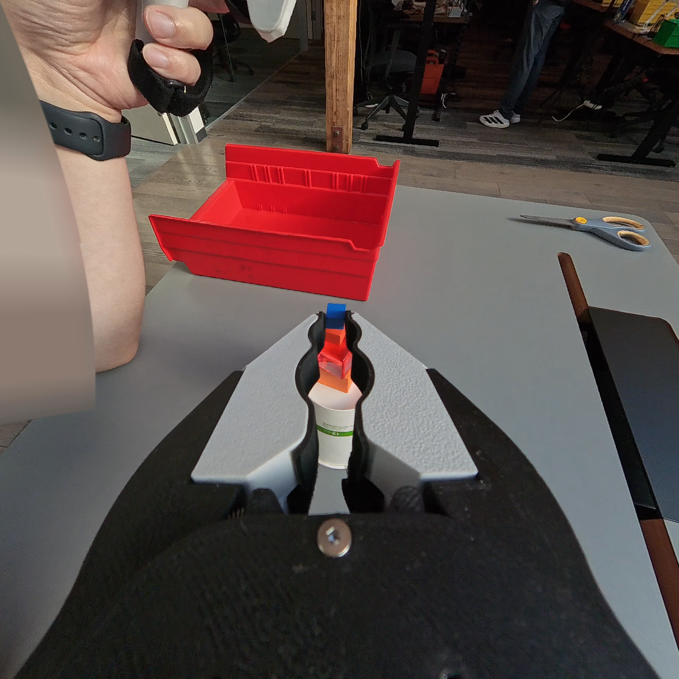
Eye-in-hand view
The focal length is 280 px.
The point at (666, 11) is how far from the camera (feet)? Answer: approx. 6.9 ft
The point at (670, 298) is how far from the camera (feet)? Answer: approx. 1.3 ft
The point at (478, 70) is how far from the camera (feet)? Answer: approx. 13.4 ft
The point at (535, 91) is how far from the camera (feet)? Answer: approx. 11.5 ft
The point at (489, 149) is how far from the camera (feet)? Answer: approx. 8.2 ft
